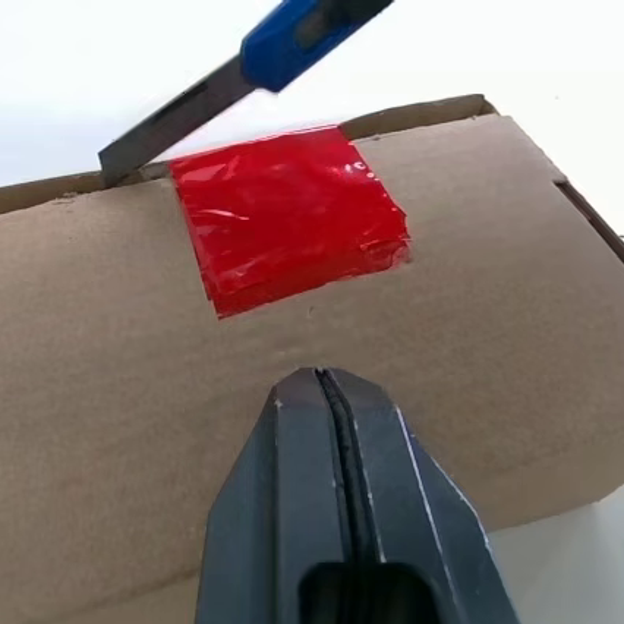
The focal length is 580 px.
**To slide the box at [97, 399] away from the centre of the photo, which side of it should you push on, right or left?**
right

**If the image were displayed upside down on a monitor, which of the blue cutter or the red tape would a viewer see further up the screen?**
the red tape

